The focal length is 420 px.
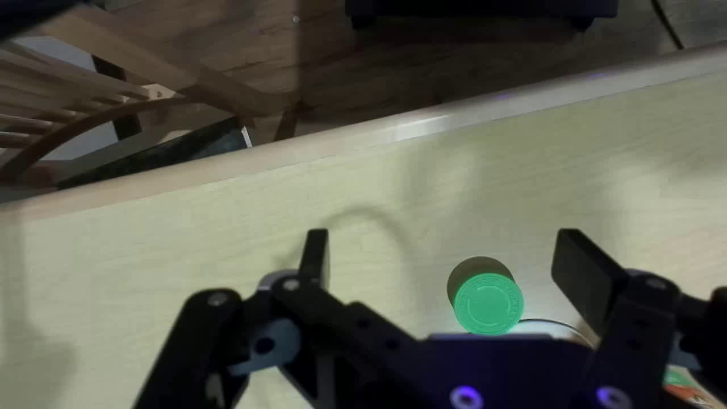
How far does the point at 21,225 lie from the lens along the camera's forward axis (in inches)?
19.11

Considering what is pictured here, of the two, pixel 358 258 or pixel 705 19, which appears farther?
pixel 705 19

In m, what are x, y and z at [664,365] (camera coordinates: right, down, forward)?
(0.057, 0.031, 0.080)

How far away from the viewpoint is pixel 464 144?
41.6 centimetres

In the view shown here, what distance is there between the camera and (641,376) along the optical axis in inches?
2.93

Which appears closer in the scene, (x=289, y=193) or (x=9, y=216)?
(x=289, y=193)

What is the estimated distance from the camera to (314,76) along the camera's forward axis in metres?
1.375

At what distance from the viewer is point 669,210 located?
1.343 ft

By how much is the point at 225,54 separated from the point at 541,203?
1.279 m

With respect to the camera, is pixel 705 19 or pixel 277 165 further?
pixel 705 19

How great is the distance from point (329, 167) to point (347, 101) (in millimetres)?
988

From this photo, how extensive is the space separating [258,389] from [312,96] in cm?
106.7

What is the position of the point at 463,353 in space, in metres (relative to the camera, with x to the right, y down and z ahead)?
(0.021, 0.032, 0.090)

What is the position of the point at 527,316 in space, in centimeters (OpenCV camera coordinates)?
(17.0, 11.7, 44.1)

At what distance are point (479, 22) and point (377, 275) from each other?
1.119 metres

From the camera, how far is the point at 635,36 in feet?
4.111

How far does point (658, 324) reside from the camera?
9.2cm

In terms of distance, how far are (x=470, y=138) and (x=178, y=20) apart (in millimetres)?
1347

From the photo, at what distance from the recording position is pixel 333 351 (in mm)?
91

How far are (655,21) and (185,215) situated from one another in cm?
143.2

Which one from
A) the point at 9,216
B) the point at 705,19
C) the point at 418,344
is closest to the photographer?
the point at 418,344

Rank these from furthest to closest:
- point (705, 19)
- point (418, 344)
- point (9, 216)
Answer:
point (705, 19) → point (9, 216) → point (418, 344)

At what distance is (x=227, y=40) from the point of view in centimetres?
139.1
